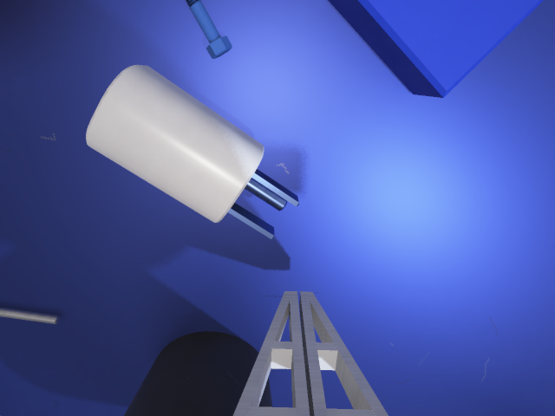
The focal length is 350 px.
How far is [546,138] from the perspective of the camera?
0.120m

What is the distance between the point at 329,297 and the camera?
0.460 feet

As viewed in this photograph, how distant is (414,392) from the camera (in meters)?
0.159

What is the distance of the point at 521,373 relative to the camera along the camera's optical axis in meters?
0.156

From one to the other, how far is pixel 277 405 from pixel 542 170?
0.143 m

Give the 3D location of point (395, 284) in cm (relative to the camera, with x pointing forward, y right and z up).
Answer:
(13.9, 4.7, -3.0)

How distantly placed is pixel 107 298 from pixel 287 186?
8.4cm

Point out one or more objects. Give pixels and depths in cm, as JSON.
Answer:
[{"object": "bolt", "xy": [209, 30], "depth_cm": 10.2}, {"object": "charger", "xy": [182, 147], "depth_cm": 9.0}]

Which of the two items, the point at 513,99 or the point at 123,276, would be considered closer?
the point at 513,99

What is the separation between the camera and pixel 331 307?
0.465ft

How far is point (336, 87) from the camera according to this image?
0.113 m

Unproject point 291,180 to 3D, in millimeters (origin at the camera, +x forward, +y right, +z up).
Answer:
(123, 5, 10)

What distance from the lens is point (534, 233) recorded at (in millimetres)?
132

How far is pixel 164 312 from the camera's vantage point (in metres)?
0.141

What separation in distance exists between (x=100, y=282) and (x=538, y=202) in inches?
6.55

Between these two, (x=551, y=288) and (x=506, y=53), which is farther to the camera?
(x=551, y=288)

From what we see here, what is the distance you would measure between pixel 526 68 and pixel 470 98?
0.061 ft
